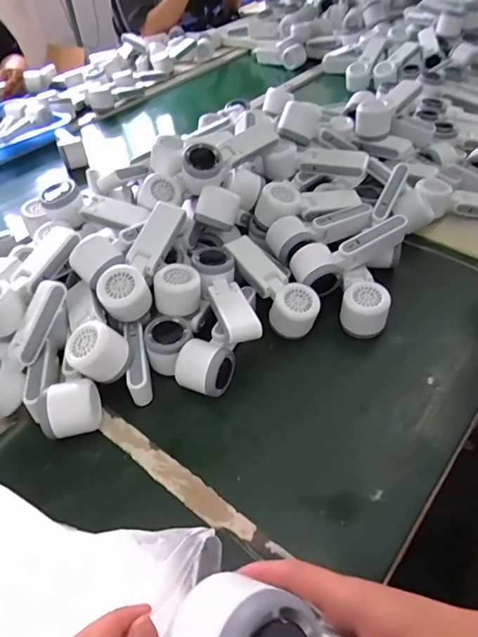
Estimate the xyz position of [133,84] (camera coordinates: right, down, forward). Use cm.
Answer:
(-29.9, -66.2, 130.2)

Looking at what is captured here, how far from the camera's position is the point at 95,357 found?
1.659ft

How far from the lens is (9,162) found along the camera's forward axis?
1.065 meters

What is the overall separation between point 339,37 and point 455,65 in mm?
364

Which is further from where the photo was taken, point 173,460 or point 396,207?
point 396,207

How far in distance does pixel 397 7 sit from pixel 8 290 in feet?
4.285

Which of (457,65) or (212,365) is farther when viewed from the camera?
(457,65)

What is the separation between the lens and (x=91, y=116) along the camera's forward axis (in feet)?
4.020

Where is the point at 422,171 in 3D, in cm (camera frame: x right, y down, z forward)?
(32.1, -25.6, 80.5)

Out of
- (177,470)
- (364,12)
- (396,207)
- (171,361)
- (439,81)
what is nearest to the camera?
(177,470)

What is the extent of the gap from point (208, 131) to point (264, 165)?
0.476 feet

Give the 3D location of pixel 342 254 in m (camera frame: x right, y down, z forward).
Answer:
(0.138, -0.084, 0.612)

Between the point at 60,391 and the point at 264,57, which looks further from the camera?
the point at 264,57

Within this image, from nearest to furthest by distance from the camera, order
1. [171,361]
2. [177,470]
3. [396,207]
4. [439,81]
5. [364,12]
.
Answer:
[177,470], [171,361], [396,207], [439,81], [364,12]

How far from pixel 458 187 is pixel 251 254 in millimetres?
403

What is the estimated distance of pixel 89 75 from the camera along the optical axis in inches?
53.61

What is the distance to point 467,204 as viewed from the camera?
2.428 ft

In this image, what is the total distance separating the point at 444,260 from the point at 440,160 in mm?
224

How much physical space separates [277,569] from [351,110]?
80.0 centimetres

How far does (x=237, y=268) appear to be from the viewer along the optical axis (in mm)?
630

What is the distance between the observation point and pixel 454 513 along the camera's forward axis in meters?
1.016

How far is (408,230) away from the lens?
0.748m

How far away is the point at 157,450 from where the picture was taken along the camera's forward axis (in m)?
0.503
